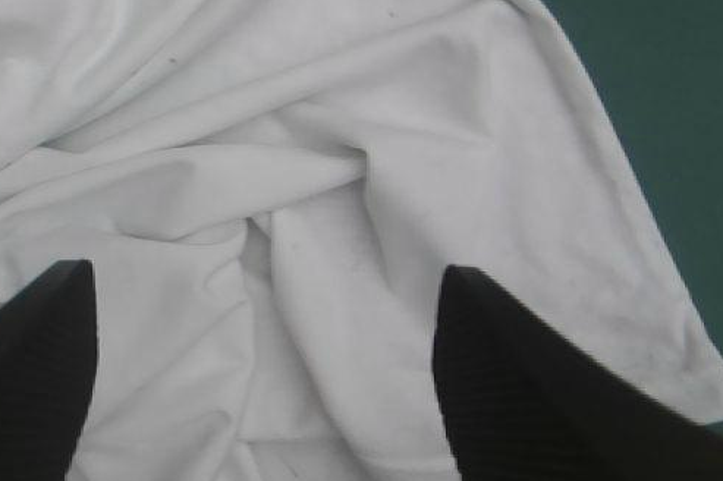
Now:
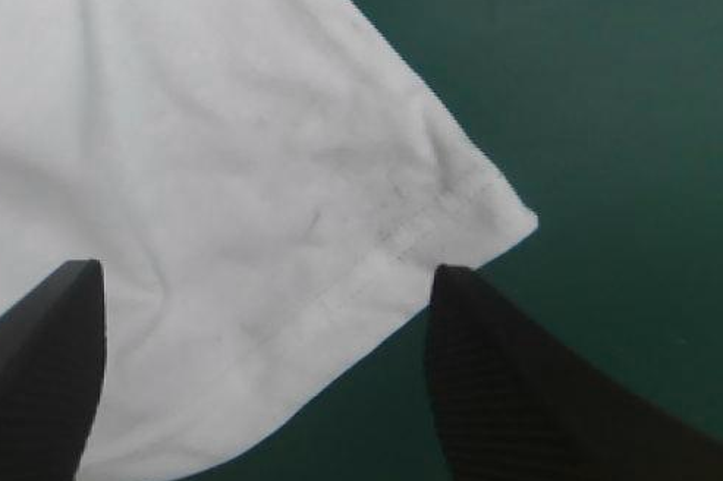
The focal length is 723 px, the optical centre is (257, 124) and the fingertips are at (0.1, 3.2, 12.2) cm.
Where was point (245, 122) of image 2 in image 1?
[561, 278]
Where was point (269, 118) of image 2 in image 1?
[578, 281]
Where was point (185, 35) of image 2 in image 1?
[541, 210]
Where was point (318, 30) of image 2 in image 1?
[631, 237]
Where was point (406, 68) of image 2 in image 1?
[681, 281]
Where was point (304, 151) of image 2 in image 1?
[595, 312]
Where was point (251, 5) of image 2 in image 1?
[591, 206]
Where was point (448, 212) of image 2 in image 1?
[684, 383]
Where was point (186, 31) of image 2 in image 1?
[543, 208]
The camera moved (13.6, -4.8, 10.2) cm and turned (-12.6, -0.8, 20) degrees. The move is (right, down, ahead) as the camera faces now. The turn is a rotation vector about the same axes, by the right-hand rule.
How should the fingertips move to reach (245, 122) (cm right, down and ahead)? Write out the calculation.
In image 1: (561, 278)
Lens distortion: small
Corrected for the turn = (561, 278) rotated by (12.6, 0.8, -20) degrees = (578, 6)
Parallax in x = 578 - 245 = 333 px
Pixels from centre = 578 - 257 = 321 px
Depth = (focal length * move right - pixels from centre * move ahead) / parallax = (723 * 13.6 - 321 * 10.2) / 333 = (9832.8 - 3274.2) / 333 = 6558.6 / 333 = 19.7 cm
Right of the camera = (x - centre x) * depth / focal length = (245 - 257) * 19.7 / 723 = -0.3 cm
Down from the camera = (y - centre y) * depth / focal length = (122 - 124) * 19.7 / 723 = -0.1 cm
Offset = (right, down, depth) - fingertips = (-0.3, -0.1, 19.7) - (0.1, 3.2, 12.2) = (-0.4, -3.3, 7.5) cm
Would closing now pinch that exact spot? no
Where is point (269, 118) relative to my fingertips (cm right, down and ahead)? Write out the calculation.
In image 1: (578, 281)
Lens distortion: small
Corrected for the turn = (578, 281) rotated by (12.6, 0.8, -20) degrees = (595, 3)
Parallax in x = 595 - 269 = 326 px
Pixels from centre = 595 - 257 = 338 px
Depth = (focal length * move right - pixels from centre * move ahead) / parallax = (723 * 13.6 - 338 * 10.2) / 326 = (9832.8 - 3447.6) / 326 = 6385.2 / 326 = 19.6 cm
Right of the camera = (x - centre x) * depth / focal length = (269 - 257) * 19.6 / 723 = 0.3 cm
Down from the camera = (y - centre y) * depth / focal length = (118 - 124) * 19.6 / 723 = -0.2 cm
Offset = (right, down, depth) - fingertips = (0.3, -0.2, 19.6) - (0.1, 3.2, 12.2) = (0.2, -3.4, 7.4) cm
Would closing now pinch that exact spot? no
